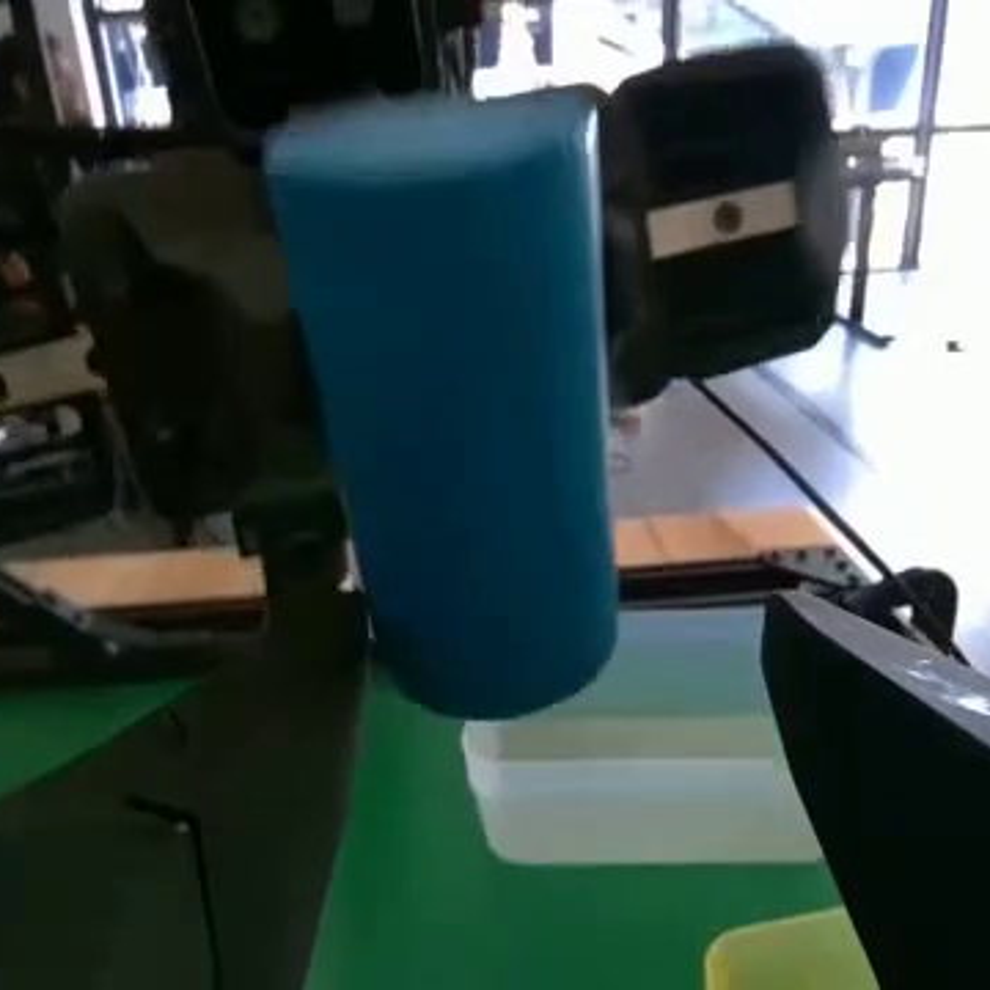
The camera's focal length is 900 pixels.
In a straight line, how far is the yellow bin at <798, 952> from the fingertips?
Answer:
The fingertips are 26.1 cm from the yellow bin at <798, 952>.
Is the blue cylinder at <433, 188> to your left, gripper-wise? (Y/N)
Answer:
Y
